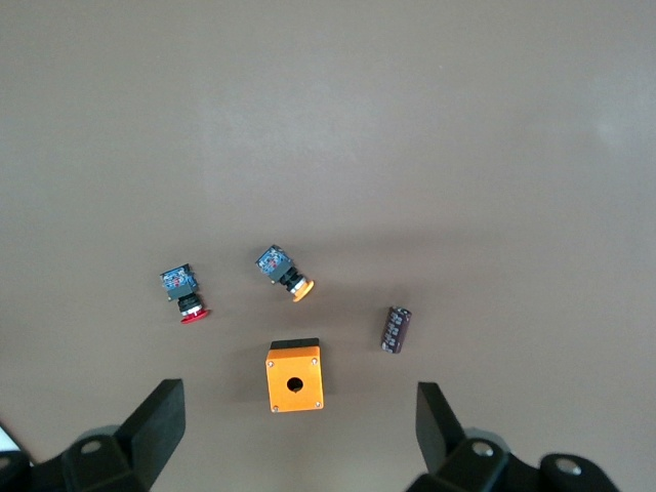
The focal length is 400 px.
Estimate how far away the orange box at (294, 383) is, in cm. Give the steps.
True size ≈ 9.4 cm
Opposite edges: (291, 340), (296, 410)
Apparent size = √((296 - 291)² + (410 - 340)²) = 70 px
Depth = focal length · true size / apparent size = 400 · 9.4 / 70 = 53.7 cm
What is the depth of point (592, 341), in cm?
59.8
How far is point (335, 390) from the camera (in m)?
0.600
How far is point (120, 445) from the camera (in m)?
0.113
